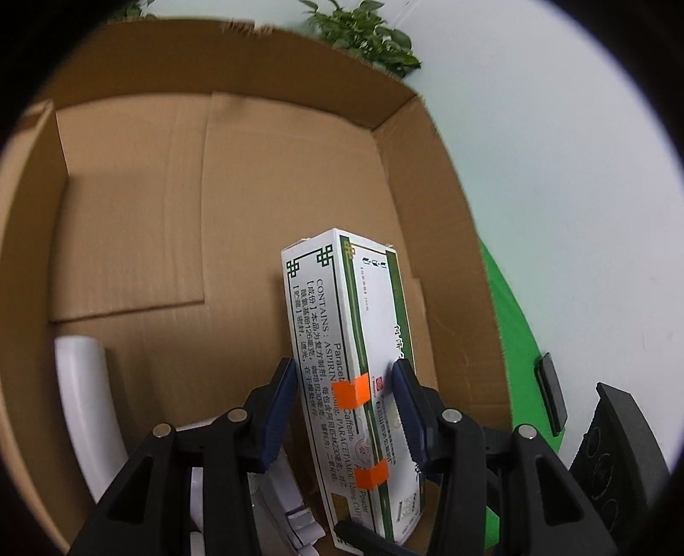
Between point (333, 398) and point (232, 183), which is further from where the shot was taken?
point (232, 183)
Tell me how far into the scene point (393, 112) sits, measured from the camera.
approximately 22.0 cm
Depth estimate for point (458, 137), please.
approximately 55.5 cm
